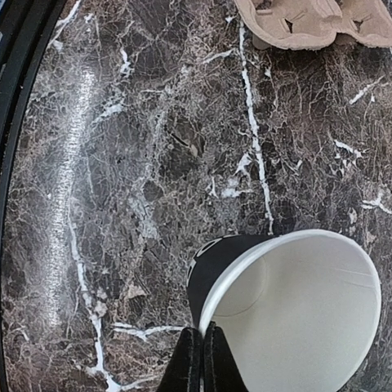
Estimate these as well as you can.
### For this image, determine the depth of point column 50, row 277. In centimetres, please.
That's 21.0 cm.

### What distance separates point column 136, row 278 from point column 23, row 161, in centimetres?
About 14.0 cm apart.

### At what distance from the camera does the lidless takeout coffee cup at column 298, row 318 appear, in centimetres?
I'd say 14.2 cm.

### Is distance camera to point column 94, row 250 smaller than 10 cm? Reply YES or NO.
NO

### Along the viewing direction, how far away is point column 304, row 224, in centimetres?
Close to 24.8 cm.

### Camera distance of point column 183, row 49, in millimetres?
It's about 238 mm away.

